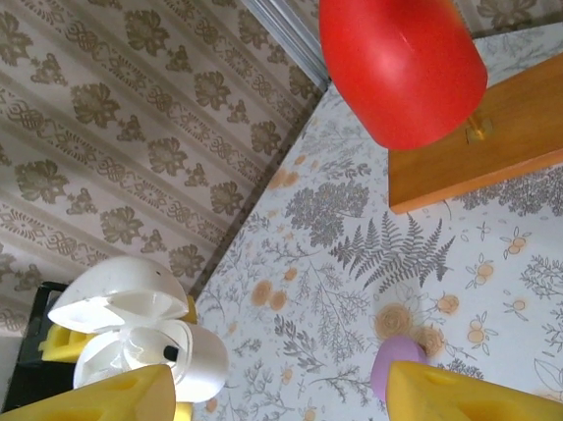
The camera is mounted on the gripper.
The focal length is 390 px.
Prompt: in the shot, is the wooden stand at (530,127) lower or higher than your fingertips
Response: higher

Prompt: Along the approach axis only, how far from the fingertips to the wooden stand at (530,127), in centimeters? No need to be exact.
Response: about 30 centimeters

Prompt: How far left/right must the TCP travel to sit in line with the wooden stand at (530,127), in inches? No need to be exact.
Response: right by 10 inches

